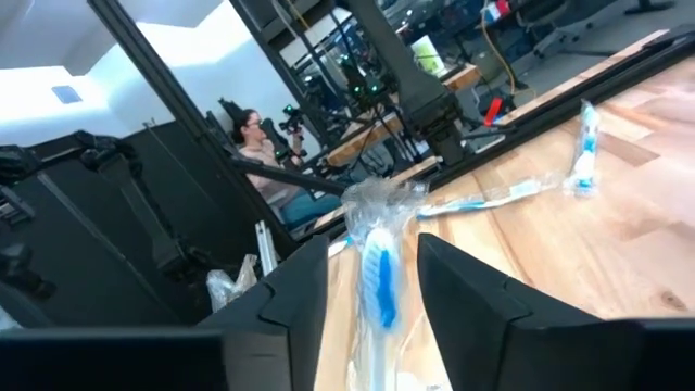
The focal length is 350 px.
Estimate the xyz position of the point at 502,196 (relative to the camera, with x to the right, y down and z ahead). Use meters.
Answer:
(0.200, 0.005, 0.451)

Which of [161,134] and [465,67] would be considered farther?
[161,134]

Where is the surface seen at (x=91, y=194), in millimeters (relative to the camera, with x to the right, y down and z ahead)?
(-1750, 19, 2410)

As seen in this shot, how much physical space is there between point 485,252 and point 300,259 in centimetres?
33.5

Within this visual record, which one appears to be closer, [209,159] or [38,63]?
[209,159]

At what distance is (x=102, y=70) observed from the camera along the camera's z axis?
3517 millimetres

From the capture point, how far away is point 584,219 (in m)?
0.33

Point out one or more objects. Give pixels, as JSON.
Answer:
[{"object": "wrapped toothbrush", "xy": [378, 276]}]

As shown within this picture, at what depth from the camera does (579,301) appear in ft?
0.86

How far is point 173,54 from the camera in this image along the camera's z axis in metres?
3.44

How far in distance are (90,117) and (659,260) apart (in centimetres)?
433.1

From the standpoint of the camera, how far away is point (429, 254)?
0.09 m

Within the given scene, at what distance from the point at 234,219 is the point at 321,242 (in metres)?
3.51

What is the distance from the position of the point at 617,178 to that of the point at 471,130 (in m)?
0.26

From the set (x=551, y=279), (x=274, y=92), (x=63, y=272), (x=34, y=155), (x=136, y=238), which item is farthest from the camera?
(x=274, y=92)

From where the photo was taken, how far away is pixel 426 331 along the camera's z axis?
328 mm

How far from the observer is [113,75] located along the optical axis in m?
3.52

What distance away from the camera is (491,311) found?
0.06 metres
